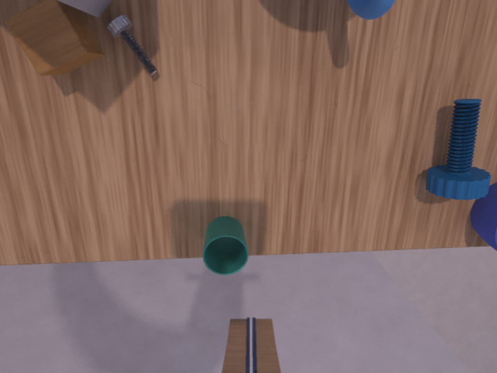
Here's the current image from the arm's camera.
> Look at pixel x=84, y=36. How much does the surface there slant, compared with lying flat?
Around 90 degrees
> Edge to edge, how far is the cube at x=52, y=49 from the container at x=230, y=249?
Around 13.2 cm
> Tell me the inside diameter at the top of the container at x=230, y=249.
Around 2.9 cm
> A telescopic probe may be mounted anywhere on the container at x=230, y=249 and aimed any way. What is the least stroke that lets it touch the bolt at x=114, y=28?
Around 10.9 cm
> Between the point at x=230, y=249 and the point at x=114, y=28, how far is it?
Around 16.5 cm
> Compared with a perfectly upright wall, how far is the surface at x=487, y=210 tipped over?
Around 5 degrees
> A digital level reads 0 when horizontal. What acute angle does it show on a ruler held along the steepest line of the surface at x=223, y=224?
Around 88 degrees
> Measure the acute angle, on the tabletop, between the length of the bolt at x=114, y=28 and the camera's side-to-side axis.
Around 56 degrees
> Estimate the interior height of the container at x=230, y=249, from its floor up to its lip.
Around 2.4 cm
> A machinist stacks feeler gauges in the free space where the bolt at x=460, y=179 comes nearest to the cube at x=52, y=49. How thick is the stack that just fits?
Around 22.8 cm
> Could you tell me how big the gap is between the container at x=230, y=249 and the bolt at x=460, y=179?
Around 13.8 cm
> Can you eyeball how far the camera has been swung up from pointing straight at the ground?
Around 21 degrees
